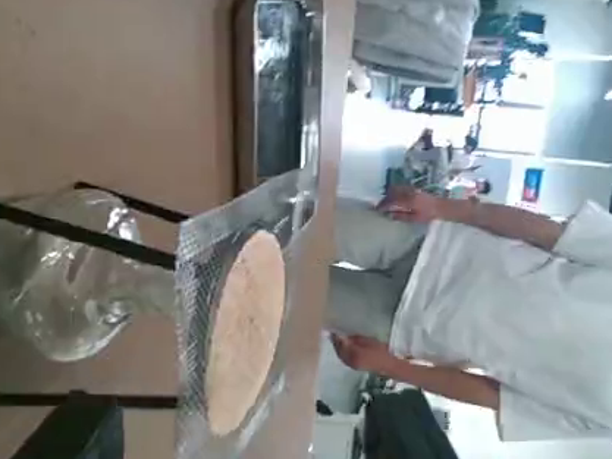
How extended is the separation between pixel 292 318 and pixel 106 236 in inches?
22.68

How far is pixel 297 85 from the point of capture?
64.0 cm

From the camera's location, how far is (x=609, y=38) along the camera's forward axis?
565.8 cm

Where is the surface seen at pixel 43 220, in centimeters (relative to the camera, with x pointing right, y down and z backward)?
(-9.5, -0.3, -20.1)

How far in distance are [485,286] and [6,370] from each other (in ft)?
3.702

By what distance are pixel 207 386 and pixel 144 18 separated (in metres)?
0.247

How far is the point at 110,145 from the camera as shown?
1.085 feet

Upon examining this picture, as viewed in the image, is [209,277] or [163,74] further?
[163,74]

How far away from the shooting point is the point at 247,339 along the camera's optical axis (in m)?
0.229

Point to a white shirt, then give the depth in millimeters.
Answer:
(546, 307), 1225 millimeters

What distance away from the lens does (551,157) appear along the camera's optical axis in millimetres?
5994

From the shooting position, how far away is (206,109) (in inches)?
17.28

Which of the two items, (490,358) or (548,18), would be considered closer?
(490,358)

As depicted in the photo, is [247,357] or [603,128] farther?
[603,128]

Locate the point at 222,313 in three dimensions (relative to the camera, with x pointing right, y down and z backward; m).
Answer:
(-0.030, 0.029, -0.200)

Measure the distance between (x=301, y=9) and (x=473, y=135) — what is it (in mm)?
5846

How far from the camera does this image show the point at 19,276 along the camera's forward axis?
23.4 cm

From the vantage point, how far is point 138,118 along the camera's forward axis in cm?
35.5
